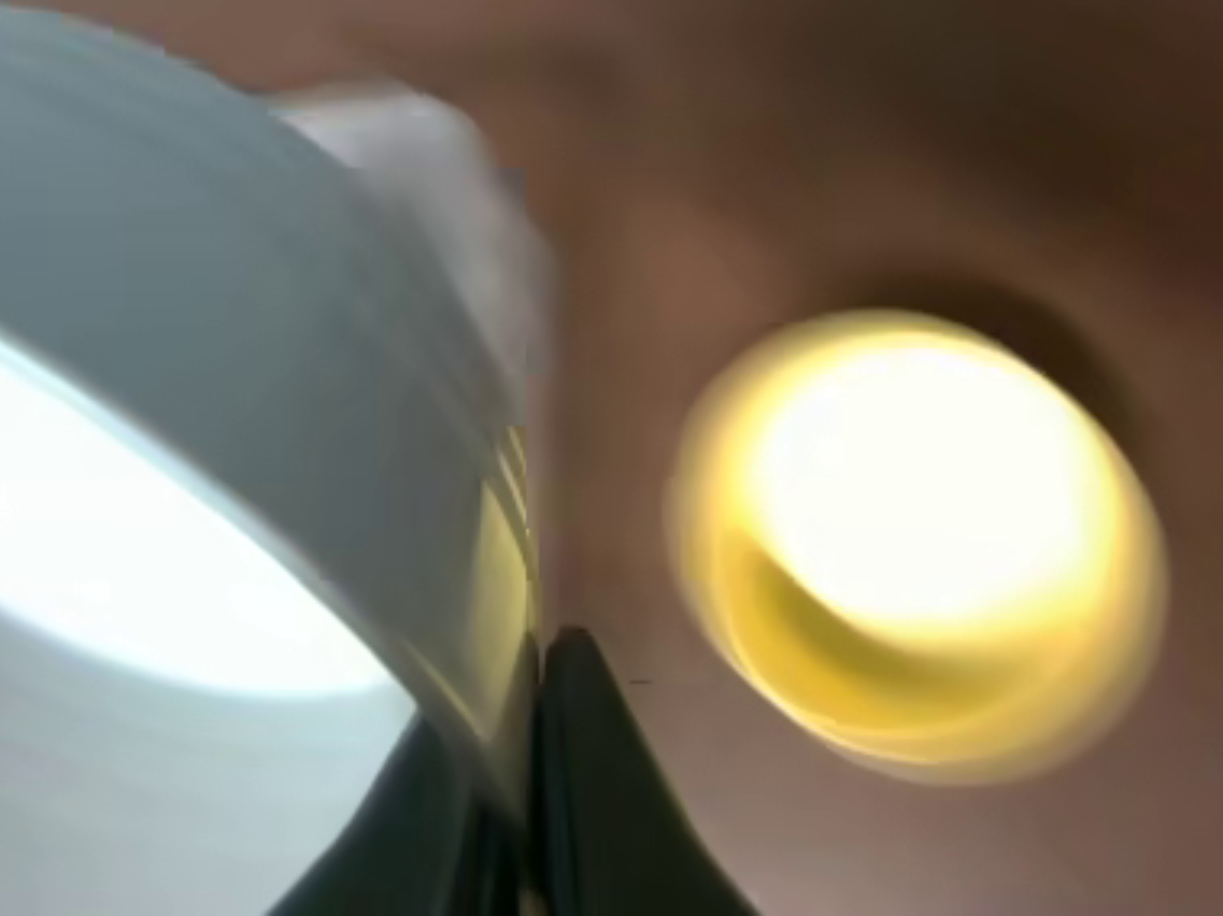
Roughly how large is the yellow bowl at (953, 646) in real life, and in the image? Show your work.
True size ~ 13.2 cm
Edges: (785, 711), (1047, 384)
Size in the image = sqrt((1047 - 785)**2 + (711 - 384)**2) = 419 px
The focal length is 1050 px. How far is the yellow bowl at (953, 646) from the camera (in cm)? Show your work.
Distance = focal length * true size / size in the image = 1050 * 13.2 / 419 = 33.1 cm
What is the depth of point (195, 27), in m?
0.53
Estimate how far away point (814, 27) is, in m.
0.40
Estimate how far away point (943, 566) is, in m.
0.33
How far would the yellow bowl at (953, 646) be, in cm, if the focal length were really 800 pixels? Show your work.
Distance = focal length * true size / size in the image = 800 * 13.2 / 419 = 25.2 cm
